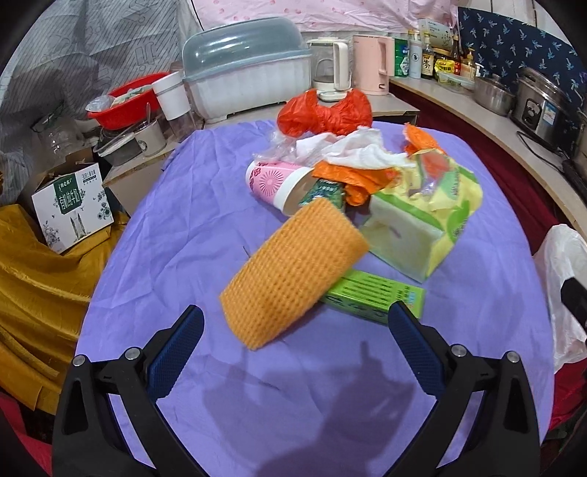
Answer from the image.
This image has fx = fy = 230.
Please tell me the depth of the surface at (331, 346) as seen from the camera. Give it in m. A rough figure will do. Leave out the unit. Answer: 0.18
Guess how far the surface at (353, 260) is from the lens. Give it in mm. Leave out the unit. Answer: 162
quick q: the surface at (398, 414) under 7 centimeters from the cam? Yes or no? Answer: no
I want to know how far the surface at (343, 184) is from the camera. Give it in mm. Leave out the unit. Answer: 234
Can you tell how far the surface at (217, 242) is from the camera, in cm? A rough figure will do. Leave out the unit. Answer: 27
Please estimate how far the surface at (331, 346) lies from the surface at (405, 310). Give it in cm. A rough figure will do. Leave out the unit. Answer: 11
